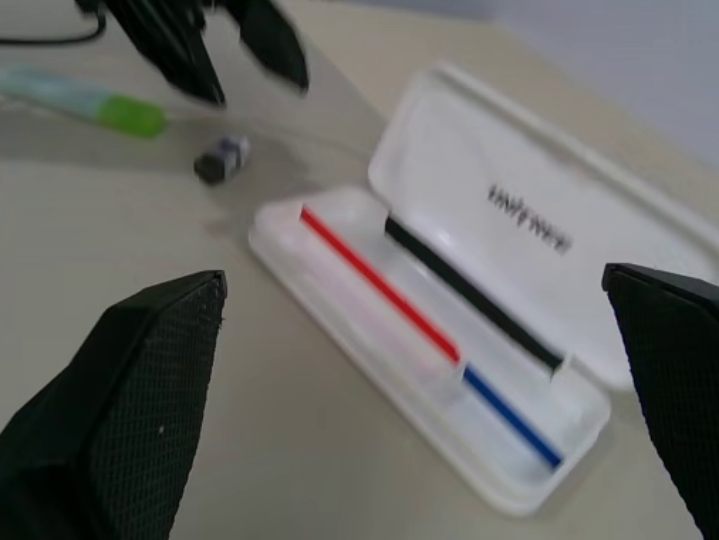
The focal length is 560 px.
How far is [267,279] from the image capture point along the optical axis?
12.95 inches

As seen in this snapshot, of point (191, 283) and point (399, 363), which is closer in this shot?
point (191, 283)

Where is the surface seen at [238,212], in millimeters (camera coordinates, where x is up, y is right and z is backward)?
(37, -78, -363)

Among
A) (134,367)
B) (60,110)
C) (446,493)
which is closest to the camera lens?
(134,367)

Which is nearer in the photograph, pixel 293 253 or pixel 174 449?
pixel 174 449

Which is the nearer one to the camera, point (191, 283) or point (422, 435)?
point (191, 283)

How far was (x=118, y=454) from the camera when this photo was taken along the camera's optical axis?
0.063 meters

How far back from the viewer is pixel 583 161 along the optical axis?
0.269 m

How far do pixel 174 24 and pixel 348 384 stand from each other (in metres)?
0.185

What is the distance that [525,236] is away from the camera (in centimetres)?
29.8

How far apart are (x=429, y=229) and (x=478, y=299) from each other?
0.051 m

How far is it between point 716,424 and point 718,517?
0.038ft

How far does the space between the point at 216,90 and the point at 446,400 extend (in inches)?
7.09

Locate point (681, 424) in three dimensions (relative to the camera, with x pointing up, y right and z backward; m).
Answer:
(-0.021, 0.044, -0.077)

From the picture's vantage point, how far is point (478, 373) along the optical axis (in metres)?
0.292

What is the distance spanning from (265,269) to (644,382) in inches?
10.49

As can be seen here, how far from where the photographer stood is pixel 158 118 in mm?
396

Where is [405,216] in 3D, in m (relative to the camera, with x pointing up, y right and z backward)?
(0.032, 0.028, -0.345)

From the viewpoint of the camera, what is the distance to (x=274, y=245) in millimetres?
328

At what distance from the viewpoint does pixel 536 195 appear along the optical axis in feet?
0.946

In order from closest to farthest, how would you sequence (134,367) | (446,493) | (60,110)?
(134,367) < (446,493) < (60,110)

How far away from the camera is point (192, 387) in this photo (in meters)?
0.086

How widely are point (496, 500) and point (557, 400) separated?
0.075 metres
